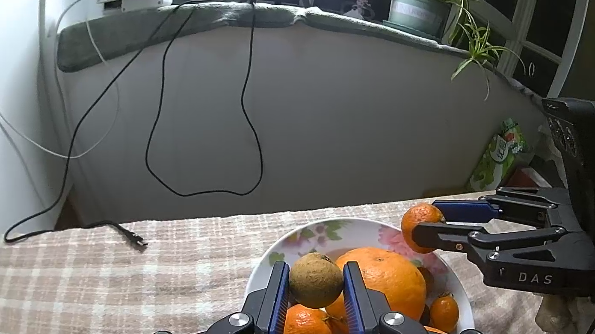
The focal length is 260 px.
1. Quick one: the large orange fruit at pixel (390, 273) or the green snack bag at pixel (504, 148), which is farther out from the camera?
The green snack bag.
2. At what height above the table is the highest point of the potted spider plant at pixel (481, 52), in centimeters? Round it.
28 cm.
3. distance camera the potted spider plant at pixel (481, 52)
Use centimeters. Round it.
37 cm.
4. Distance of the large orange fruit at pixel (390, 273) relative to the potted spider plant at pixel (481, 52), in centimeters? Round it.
47 cm.
